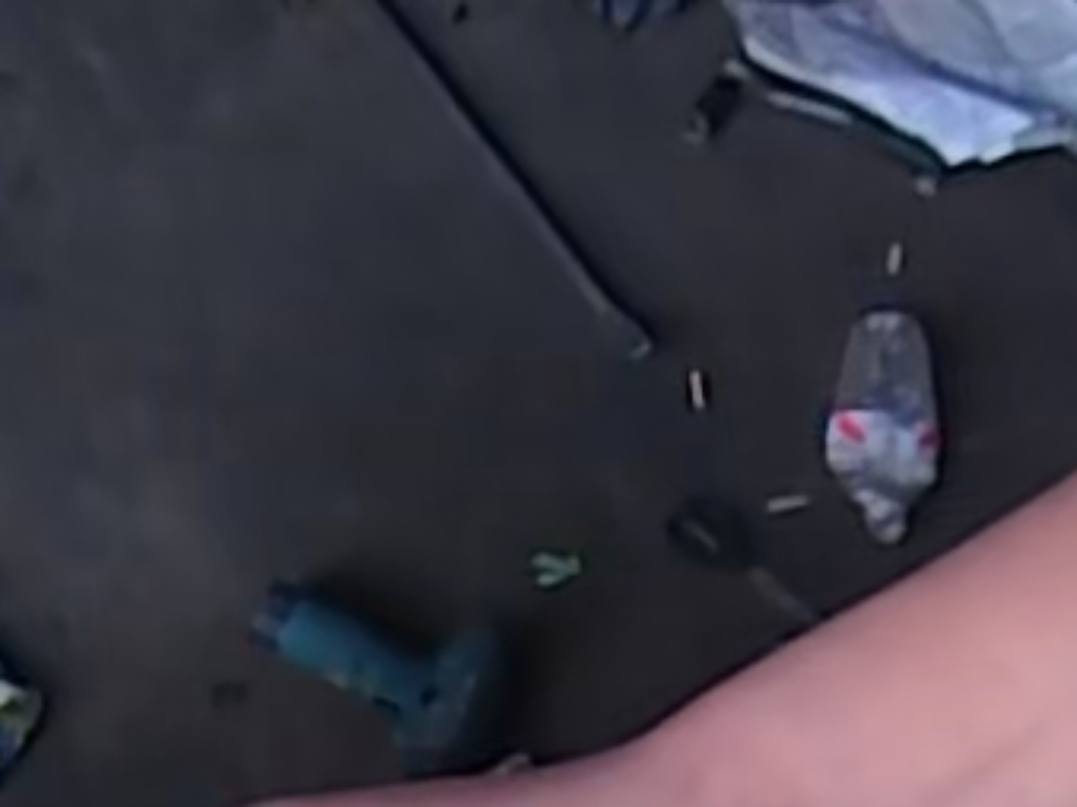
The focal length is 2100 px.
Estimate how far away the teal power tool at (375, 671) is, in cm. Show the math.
Opposite edges: (254, 624), (504, 677)
Real span across the view ~ 17.9 cm
Span in the image = sqrt((504 - 254)**2 + (677 - 624)**2) = 256 px
Depth = focal length * real span / span in the image = 2100 * 17.9 / 256 = 146.8 cm
